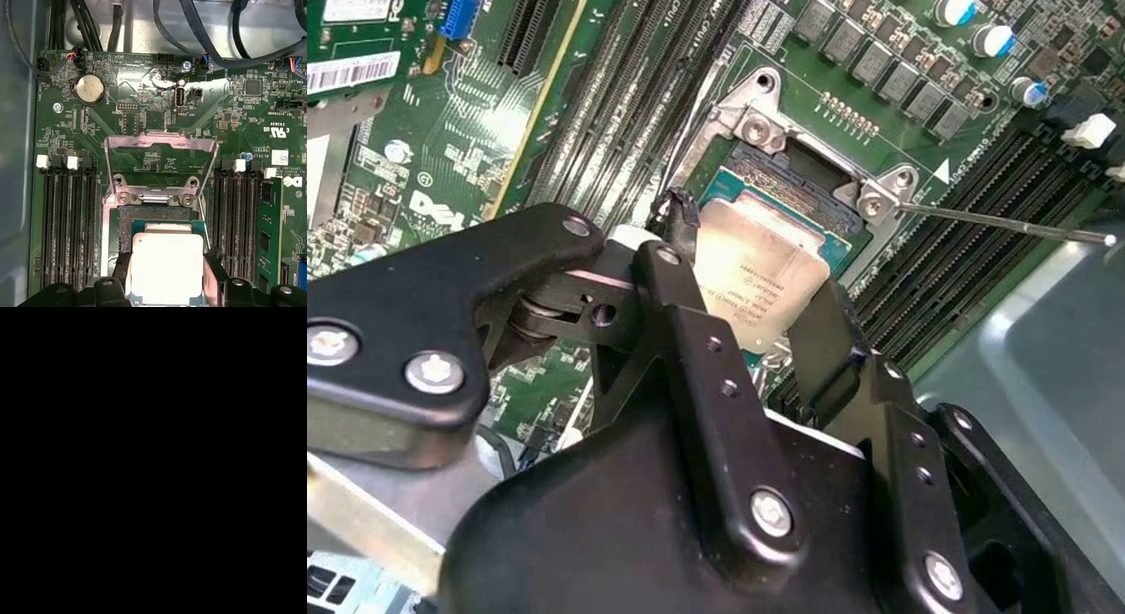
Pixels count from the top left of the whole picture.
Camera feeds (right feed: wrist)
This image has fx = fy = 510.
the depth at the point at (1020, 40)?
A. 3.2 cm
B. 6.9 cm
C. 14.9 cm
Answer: C.
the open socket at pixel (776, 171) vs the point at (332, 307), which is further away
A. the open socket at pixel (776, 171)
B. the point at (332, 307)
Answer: A.
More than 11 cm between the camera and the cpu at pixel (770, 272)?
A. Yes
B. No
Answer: A.
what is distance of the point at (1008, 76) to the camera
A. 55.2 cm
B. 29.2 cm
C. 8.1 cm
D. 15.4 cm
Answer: D.
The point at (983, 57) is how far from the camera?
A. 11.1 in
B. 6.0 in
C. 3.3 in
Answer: B.
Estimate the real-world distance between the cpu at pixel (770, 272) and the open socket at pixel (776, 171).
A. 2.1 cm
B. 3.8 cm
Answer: B.
